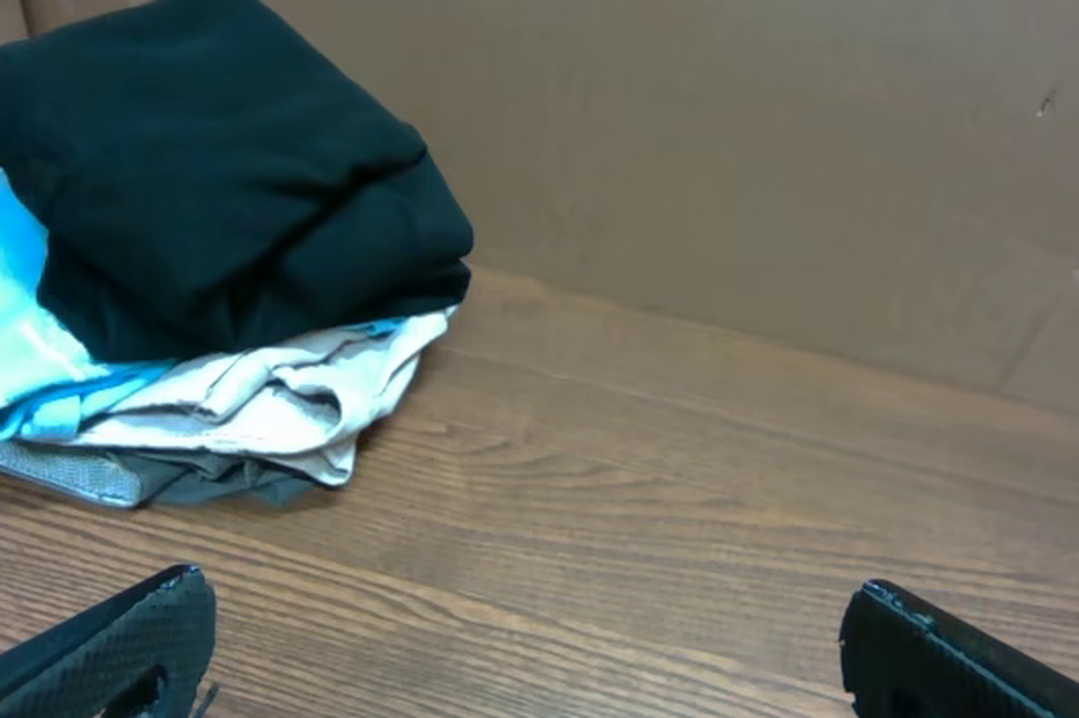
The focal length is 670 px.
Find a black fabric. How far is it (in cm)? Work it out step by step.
Pixel: (238, 197)
Edge pixels: (32, 210), (412, 131)
Size in the image = sqrt((412 - 32)**2 + (210 - 131)**2) = 388 px
True size ~ 18.3 cm
Depth = focal length * true size / size in the image = 670 * 18.3 / 388 = 31.6 cm
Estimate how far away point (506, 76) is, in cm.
52.8
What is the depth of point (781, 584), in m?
0.345
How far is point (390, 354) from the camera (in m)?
0.370
